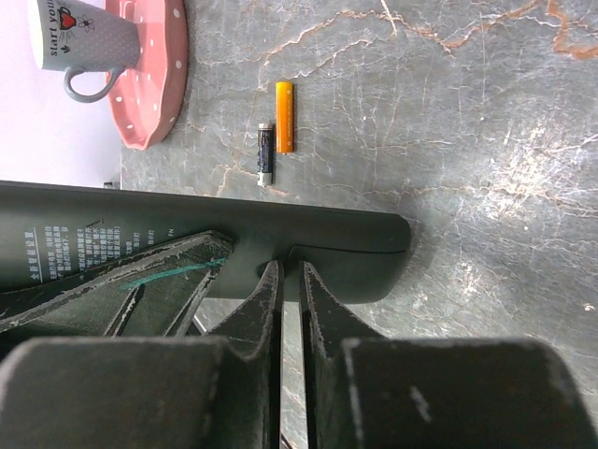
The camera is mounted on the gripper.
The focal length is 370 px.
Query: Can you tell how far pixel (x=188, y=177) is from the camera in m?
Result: 0.356 metres.
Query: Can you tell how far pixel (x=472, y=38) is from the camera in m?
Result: 0.145 metres.
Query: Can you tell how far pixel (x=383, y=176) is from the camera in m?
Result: 0.186 metres.
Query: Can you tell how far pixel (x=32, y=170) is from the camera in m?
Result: 0.506 metres.
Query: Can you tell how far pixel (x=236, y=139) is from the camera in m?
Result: 0.283 metres.
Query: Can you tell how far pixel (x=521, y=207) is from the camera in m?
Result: 0.140 metres.
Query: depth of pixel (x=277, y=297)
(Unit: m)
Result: 0.105 metres.
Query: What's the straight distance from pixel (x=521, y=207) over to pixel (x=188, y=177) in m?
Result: 0.293 metres.
